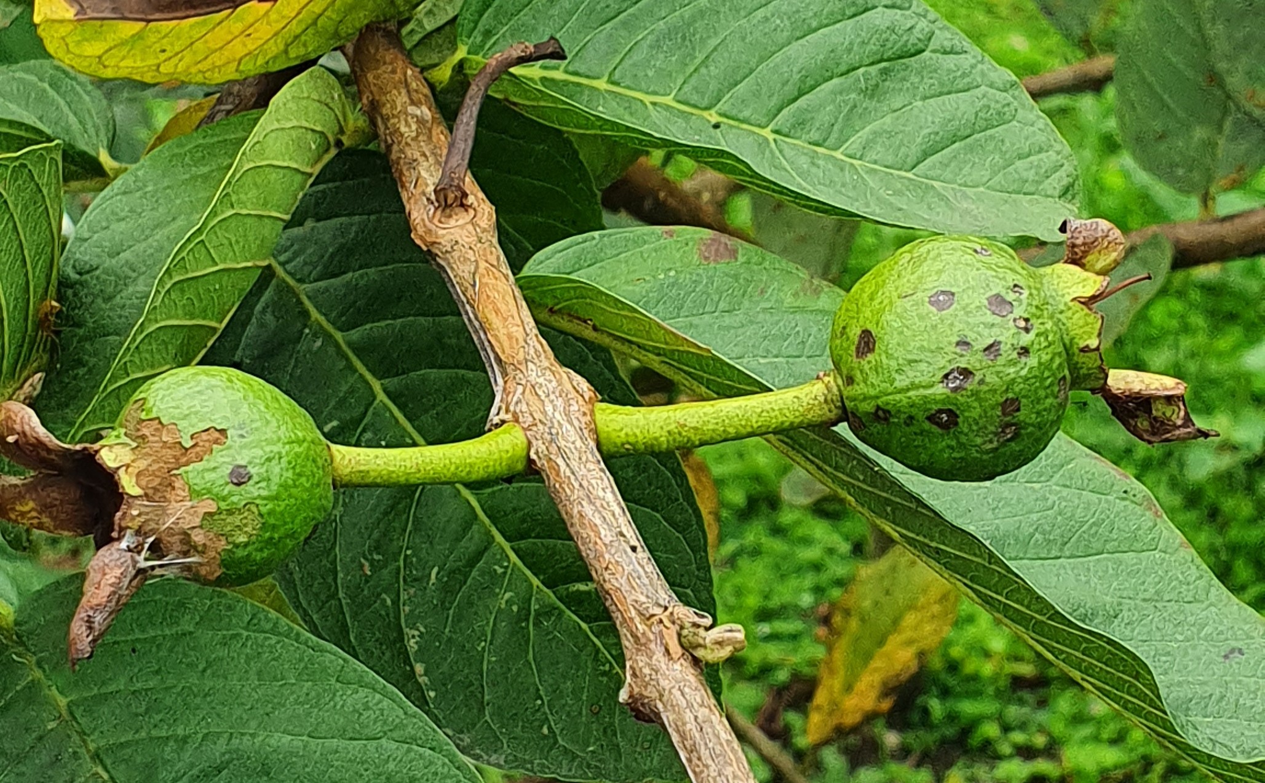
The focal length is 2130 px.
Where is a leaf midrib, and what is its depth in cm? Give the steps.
Location: (744, 125)
Edges: (513, 72), (1055, 197)
Apparent span = √((1055 − 513)² + (197 − 72)²) = 556 px
True span ≈ 7.6 cm
Distance = focal length × true span ÷ apparent span = 2130 × 7.6 ÷ 556 = 29.1 cm
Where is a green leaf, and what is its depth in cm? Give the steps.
Location: (181, 248)
Edges: (42, 415), (328, 74)
Apparent span = √((328 − 42)² + (415 − 74)²) = 445 px
True span ≈ 5.6 cm
Distance = focal length × true span ÷ apparent span = 2130 × 5.6 ÷ 445 = 26.8 cm
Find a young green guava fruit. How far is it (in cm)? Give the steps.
Location: (964, 355)
Edges: (840, 386), (1101, 320)
Apparent span = √((1101 − 840)² + (386 − 320)²) = 269 px
True span ≈ 2.9 cm
Distance = focal length × true span ÷ apparent span = 2130 × 2.9 ÷ 269 = 23.0 cm
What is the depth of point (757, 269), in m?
0.280
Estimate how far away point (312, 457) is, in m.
0.233
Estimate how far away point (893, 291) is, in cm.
23.5
